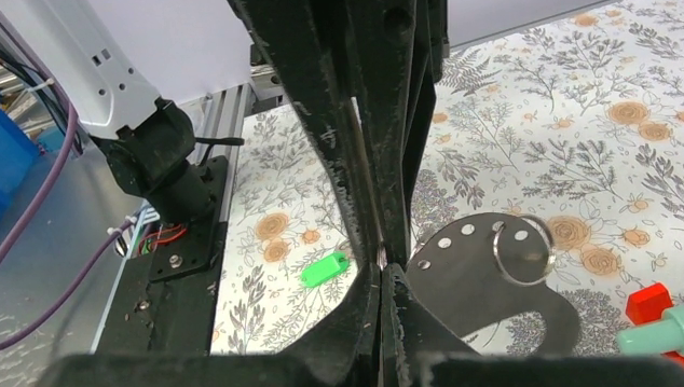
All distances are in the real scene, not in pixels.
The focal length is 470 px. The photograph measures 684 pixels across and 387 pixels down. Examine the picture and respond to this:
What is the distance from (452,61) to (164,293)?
479mm

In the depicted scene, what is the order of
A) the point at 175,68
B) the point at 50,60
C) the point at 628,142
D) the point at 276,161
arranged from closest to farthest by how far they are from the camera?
the point at 50,60 < the point at 628,142 < the point at 276,161 < the point at 175,68

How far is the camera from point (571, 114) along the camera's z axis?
0.502 metres

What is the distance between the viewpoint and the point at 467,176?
484mm

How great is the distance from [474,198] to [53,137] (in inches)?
28.84

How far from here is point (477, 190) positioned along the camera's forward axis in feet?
1.531

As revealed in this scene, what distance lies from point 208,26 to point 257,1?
2.248 feet

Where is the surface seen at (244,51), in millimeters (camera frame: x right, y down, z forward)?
(-155, -229, 780)

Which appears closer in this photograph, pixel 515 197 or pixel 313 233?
pixel 515 197

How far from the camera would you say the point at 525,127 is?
0.510 m

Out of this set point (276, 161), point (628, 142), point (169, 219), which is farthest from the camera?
point (276, 161)

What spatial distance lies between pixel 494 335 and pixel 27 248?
0.610 meters

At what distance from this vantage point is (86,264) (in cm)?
56.3

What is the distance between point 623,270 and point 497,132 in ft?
0.722

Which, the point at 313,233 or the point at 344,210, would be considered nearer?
the point at 344,210

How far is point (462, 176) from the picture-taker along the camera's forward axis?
1.599 ft

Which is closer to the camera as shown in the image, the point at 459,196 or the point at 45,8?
the point at 45,8

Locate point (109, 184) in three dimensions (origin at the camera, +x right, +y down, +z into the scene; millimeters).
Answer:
(-333, -12, 704)

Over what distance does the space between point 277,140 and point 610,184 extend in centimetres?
41.5

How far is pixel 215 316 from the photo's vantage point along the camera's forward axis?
1.502 feet

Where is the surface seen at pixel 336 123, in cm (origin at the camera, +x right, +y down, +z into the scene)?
(-0.1, -2.0, 13.9)

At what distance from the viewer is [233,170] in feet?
2.068

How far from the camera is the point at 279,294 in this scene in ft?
1.475
